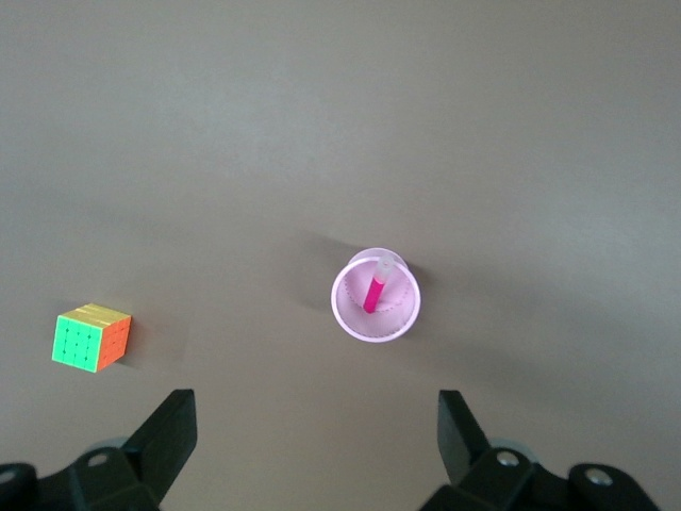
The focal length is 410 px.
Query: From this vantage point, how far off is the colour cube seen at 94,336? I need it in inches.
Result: 19.6 in
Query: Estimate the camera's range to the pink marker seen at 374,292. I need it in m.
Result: 0.452 m
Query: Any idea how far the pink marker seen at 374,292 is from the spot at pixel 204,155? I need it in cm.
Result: 26.9 cm
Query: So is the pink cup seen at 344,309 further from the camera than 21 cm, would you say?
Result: Yes
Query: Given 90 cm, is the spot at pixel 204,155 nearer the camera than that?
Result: Yes
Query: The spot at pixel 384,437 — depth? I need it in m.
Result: 0.545 m
